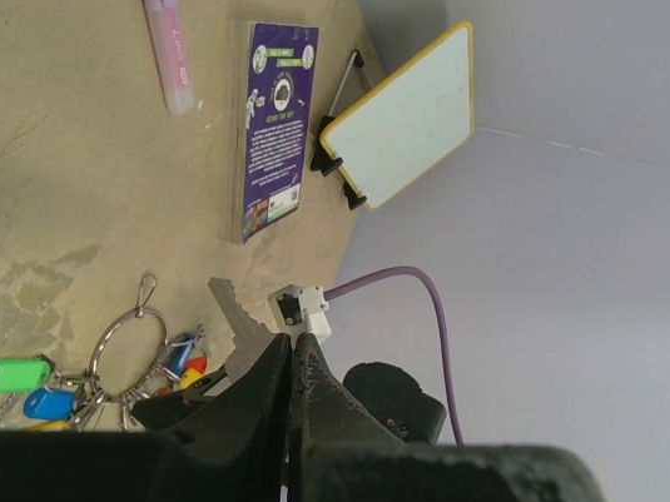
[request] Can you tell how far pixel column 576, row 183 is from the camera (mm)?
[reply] Approximately 800 mm.
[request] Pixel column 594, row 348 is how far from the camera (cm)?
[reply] About 75 cm.
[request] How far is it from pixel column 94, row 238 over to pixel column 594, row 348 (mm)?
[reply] ~718 mm
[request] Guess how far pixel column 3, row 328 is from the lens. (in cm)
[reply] It's roughly 29 cm from the lens.
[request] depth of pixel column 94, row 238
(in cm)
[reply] I'd say 34 cm.
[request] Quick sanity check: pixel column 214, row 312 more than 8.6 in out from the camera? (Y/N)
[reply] Y.
